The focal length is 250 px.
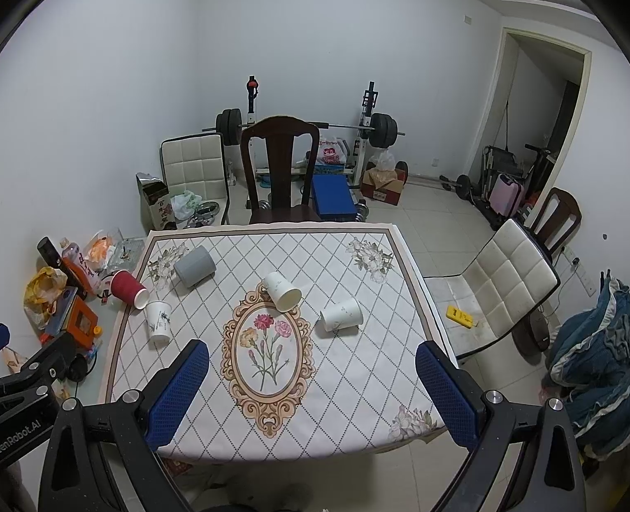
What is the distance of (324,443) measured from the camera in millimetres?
408

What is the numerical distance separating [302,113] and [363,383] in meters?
2.264

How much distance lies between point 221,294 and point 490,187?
3.053 meters

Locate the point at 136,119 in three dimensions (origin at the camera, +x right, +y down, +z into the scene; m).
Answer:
(-0.896, -0.709, 0.913)

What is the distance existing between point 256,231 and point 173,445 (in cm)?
67.8

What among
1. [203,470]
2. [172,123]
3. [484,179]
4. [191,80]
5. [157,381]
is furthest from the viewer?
[484,179]

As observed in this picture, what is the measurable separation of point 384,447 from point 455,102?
9.814 feet

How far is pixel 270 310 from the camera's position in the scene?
62.6 centimetres

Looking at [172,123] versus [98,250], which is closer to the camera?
[98,250]

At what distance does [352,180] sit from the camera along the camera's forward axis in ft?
7.815

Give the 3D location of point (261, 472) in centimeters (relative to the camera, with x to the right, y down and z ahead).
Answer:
(-22.8, 93.1, 77.9)

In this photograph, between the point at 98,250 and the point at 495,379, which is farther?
the point at 495,379

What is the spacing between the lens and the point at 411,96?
202.4 cm

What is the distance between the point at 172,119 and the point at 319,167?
128.2 centimetres

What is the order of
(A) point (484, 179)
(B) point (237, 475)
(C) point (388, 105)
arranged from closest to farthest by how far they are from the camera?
(B) point (237, 475) → (C) point (388, 105) → (A) point (484, 179)

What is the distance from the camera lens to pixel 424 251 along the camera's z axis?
190.6 cm

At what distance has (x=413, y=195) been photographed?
8.290ft

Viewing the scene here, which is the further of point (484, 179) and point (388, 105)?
point (484, 179)

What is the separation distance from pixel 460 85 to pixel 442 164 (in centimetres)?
102.7

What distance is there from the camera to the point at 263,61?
1658 millimetres

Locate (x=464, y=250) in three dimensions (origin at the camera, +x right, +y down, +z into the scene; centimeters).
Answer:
(132.8, -6.1, 197.8)

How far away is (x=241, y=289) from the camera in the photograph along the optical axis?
2.173ft

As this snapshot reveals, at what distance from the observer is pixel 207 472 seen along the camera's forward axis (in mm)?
569
